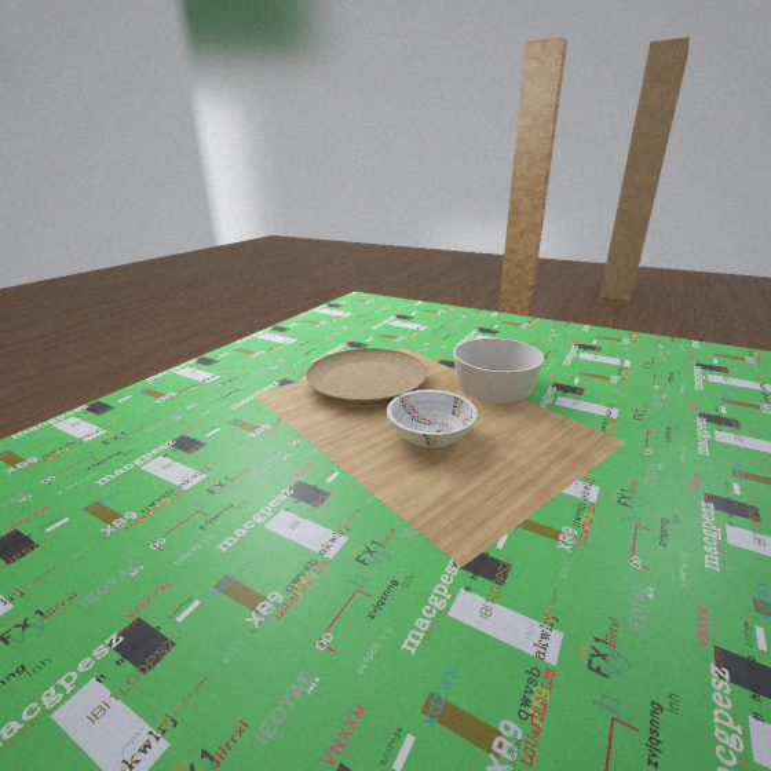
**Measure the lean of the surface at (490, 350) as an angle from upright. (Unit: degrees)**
11

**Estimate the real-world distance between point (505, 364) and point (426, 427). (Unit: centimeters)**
19

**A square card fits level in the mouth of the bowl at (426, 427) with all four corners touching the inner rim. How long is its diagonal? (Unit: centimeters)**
9

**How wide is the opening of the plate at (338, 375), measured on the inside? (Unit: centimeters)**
16

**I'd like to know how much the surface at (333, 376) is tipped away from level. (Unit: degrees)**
1

